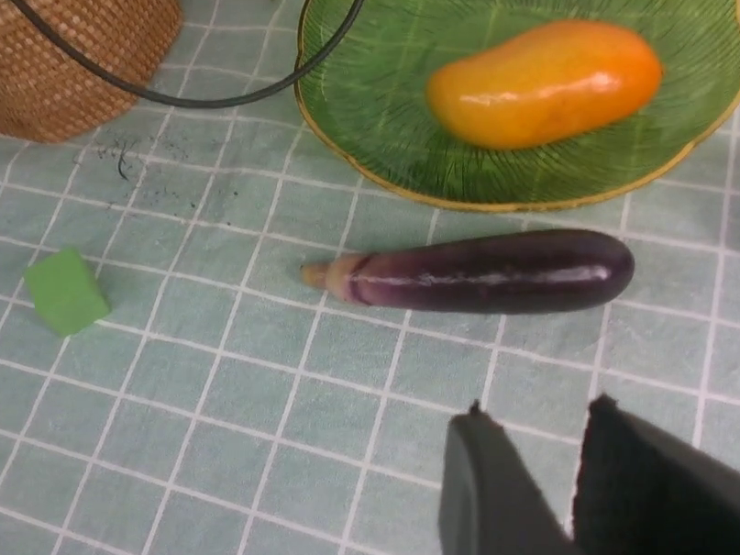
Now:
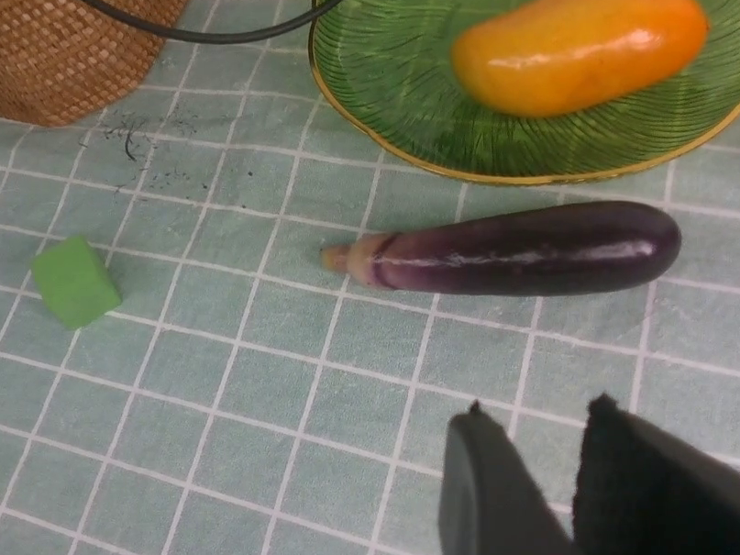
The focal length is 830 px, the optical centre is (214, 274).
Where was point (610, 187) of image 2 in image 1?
[570, 216]
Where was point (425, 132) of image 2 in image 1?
[400, 160]
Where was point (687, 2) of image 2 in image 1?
[643, 49]
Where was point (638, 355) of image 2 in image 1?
[593, 371]
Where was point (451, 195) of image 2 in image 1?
[424, 219]
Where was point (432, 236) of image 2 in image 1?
[405, 256]
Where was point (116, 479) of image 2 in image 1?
[101, 478]
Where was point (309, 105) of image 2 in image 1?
[293, 131]
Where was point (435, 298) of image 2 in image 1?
[406, 314]
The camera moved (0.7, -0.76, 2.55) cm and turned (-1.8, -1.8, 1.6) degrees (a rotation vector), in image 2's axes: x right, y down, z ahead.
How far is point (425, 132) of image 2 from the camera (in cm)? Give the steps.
Same point in image 1: (400, 160)
Lens distortion: small
With the camera's turn undone = (400, 160) rotated by (1.8, 1.8, -1.6) degrees = (425, 127)
Disparity in y = 127 − 132 = -5 px, too small to triangulate
Depth by eye ≈ 47.4 cm
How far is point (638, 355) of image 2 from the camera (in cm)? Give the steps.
Same point in image 1: (593, 371)
Lens distortion: small
With the camera's turn undone = (593, 371) rotated by (1.8, 1.8, -1.6) degrees = (626, 335)
Disparity in y = 335 − 355 = -20 px
Pixels from centre = 335 − 274 = 61 px
Depth = (focal length × move down − pixels from centre × move ahead) ÷ disparity = (830 × (-0.76) − 61 × 2.55) ÷ (-20) = (-630.8 − 155.55) ÷ (-20) = -786.35 ÷ (-20) = 39.3 cm
